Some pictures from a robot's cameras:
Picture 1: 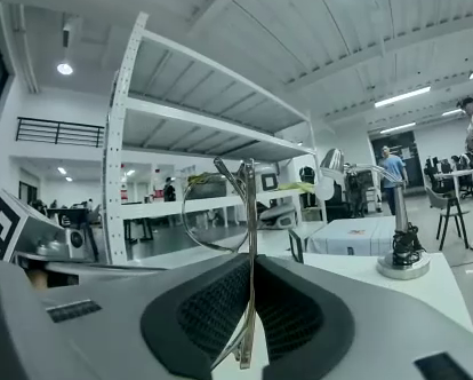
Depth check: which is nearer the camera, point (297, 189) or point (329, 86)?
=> Point (297, 189)
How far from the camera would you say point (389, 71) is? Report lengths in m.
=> 1.91 m
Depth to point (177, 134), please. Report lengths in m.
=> 1.00 m
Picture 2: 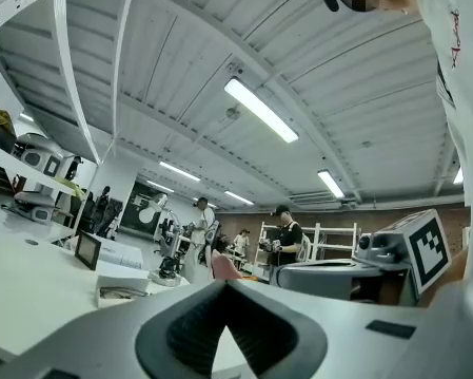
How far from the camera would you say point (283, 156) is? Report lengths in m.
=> 3.15 m
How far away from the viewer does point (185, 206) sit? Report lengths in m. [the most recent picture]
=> 4.70 m
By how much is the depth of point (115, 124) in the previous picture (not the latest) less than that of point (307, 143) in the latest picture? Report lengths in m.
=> 2.08 m
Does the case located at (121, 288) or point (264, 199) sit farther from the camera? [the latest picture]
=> Point (264, 199)
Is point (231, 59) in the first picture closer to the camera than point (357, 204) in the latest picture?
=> Yes
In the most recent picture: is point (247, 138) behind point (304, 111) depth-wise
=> Yes
